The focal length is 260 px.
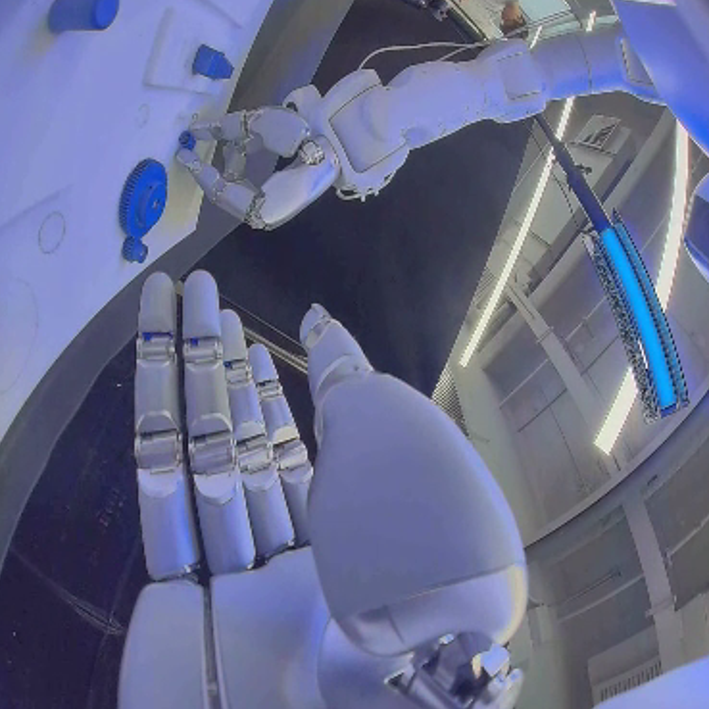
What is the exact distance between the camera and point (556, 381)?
7.139 feet

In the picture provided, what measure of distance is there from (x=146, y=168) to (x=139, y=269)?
0.346ft

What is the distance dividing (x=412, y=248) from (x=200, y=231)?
751mm

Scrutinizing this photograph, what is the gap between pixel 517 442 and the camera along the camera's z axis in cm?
233.8

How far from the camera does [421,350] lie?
111.6 centimetres

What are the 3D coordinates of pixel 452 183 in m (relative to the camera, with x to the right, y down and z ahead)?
(0.364, -0.514, 0.862)

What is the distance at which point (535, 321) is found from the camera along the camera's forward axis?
2.146 metres

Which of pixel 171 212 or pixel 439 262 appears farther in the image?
pixel 439 262

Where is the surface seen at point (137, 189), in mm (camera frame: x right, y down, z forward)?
(-177, -116, 155)

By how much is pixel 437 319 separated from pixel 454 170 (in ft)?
1.600

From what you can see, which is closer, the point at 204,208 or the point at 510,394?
the point at 204,208

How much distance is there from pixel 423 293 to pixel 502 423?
1.957 metres

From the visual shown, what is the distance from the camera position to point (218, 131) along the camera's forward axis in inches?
7.76

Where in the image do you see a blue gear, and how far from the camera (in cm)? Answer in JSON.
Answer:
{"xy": [143, 195], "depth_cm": 16.3}

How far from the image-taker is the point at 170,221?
0.254m

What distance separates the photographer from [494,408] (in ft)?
8.001

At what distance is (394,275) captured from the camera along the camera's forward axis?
967 mm

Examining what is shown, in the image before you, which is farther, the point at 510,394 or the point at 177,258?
the point at 510,394
